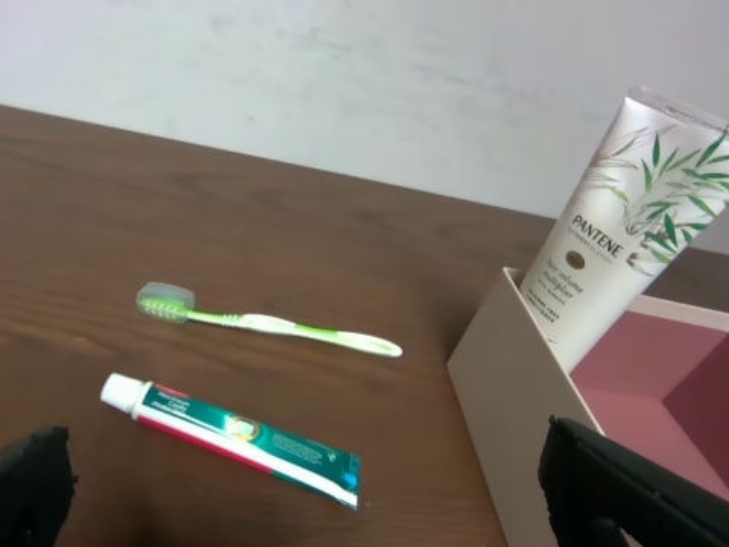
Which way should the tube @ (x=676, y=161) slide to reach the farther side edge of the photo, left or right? Left
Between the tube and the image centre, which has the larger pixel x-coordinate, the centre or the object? The object
